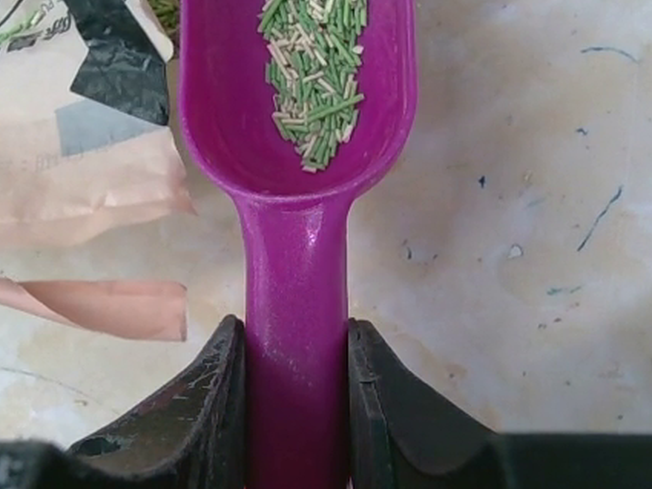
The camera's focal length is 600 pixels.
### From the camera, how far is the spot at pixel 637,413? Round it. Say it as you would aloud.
eighteen centimetres

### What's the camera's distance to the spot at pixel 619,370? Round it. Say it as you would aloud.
nineteen centimetres

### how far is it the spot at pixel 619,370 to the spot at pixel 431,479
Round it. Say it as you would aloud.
sixteen centimetres

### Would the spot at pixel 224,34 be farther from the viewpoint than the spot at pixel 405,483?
yes

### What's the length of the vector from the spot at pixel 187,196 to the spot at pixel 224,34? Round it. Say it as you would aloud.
five centimetres

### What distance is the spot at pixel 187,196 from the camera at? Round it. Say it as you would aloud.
seventeen centimetres

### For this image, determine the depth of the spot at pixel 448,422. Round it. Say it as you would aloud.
nine centimetres

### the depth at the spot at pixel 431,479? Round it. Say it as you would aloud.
five centimetres

